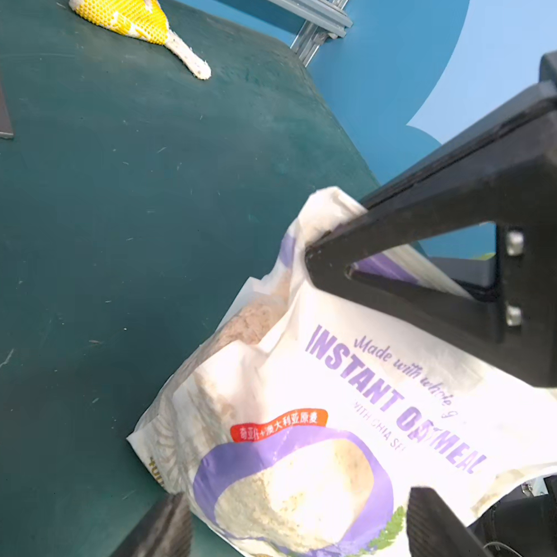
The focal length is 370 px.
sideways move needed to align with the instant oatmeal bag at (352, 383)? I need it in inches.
For the instant oatmeal bag at (352, 383): 0.8 inches to the right.
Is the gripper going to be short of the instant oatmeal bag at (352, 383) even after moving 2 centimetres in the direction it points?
yes
